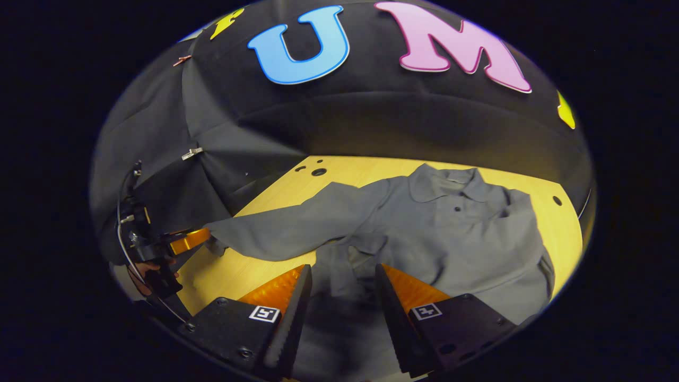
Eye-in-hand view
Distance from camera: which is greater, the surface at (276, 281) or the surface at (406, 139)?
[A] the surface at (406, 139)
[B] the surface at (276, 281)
A
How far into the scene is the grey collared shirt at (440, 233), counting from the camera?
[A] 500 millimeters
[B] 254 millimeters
B
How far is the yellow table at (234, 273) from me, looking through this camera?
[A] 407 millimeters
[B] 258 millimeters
B
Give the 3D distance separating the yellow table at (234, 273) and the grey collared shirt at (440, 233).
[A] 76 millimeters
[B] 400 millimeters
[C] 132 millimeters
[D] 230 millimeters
B
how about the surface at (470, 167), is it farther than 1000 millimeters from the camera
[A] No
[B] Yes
A
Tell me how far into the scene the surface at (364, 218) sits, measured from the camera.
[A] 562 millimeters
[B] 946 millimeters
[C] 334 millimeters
C
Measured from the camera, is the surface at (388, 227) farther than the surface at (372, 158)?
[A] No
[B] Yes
A
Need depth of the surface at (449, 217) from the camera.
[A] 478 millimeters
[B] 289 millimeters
B
